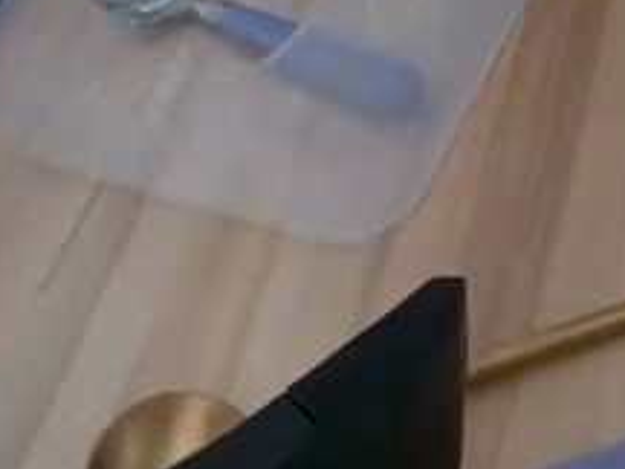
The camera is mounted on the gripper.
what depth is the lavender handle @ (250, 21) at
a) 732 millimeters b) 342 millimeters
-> b
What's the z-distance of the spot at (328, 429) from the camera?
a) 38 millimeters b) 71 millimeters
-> b
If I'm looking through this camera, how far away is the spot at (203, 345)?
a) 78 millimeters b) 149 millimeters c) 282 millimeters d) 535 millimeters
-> c
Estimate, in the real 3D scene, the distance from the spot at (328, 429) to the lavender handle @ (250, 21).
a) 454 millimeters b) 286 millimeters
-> b
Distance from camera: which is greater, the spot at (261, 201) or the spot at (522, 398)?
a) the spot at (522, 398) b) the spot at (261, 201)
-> b
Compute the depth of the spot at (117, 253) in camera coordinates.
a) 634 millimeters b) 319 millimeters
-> b
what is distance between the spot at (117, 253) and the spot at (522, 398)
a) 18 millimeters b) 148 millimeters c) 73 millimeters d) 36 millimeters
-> b
